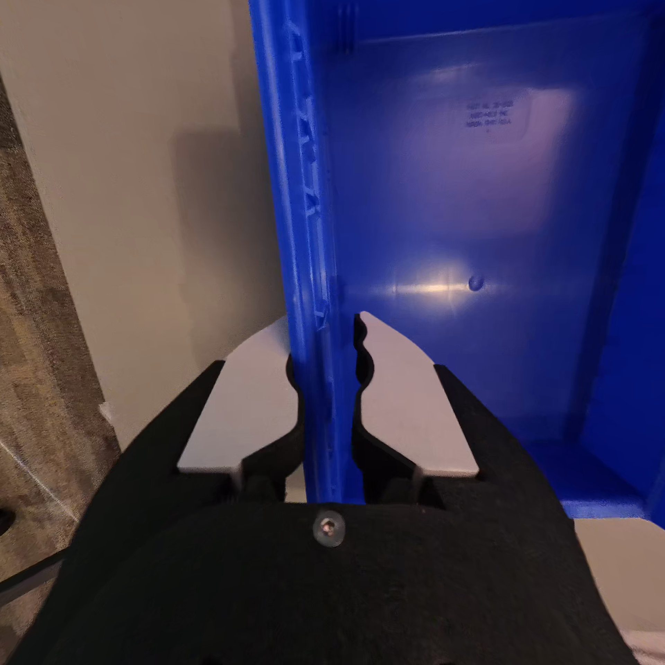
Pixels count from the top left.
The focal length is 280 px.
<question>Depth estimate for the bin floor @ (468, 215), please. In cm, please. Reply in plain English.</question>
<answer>Seen from the camera, the bin floor @ (468, 215) lies at a depth of 17.4 cm.</answer>
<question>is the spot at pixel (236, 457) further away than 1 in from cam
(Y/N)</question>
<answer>Y.</answer>
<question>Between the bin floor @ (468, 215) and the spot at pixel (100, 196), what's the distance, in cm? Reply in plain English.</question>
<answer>A string stretched from the bin floor @ (468, 215) to the spot at pixel (100, 196) would measure 23.1 cm.</answer>
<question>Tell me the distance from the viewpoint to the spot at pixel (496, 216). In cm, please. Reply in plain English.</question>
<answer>The distance from the camera to the spot at pixel (496, 216) is 17.3 cm.</answer>
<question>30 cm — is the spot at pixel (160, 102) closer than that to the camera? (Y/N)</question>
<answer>Y.</answer>
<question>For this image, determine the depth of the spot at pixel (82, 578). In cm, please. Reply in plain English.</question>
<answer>The depth of the spot at pixel (82, 578) is 4.6 cm.</answer>
